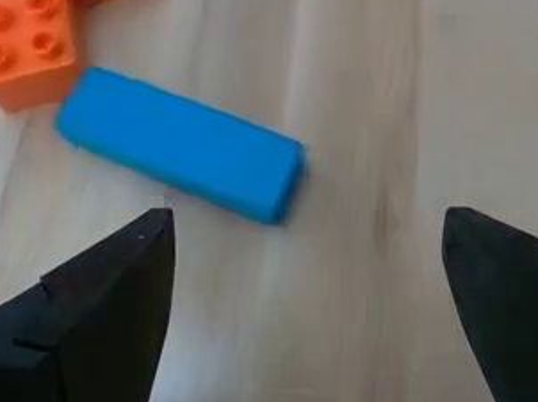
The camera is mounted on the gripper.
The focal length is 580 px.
How far from the camera would you say the blue block is?
1) 17 centimeters 2) 10 centimeters
1) 17 centimeters
How wide is the blue block where the fingers would close on it?
1) 3 centimeters 2) 1 centimeter
1) 3 centimeters
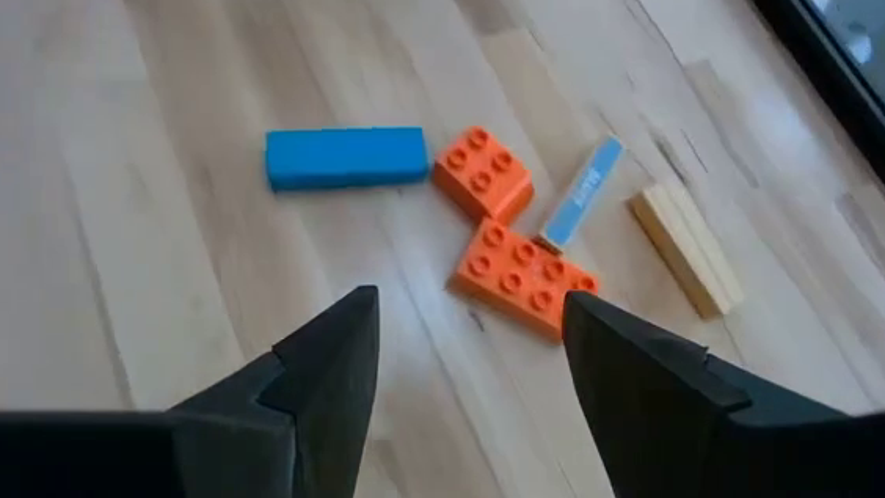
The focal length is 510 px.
How far from the camera would you say the tan block near (686, 252) is?
1) 26 centimeters 2) 14 centimeters
1) 26 centimeters
How wide is the tan block near (686, 252) where the fingers would close on it?
1) 3 centimeters 2) 5 centimeters
1) 3 centimeters
